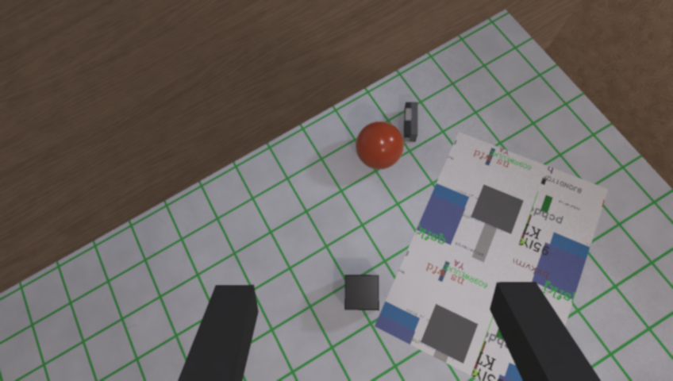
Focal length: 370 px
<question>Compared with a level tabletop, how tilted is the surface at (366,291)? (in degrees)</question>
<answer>0 deg</answer>
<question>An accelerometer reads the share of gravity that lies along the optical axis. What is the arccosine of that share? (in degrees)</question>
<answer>17 deg</answer>
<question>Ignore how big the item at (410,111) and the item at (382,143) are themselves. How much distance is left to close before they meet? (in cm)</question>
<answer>0.9 centimetres</answer>
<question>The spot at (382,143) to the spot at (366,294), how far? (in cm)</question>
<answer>18.9 centimetres</answer>
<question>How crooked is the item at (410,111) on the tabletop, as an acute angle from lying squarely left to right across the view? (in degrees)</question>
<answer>86 deg</answer>
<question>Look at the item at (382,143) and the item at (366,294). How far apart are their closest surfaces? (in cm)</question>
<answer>14.1 centimetres</answer>
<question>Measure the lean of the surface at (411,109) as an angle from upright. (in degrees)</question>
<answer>90 deg</answer>
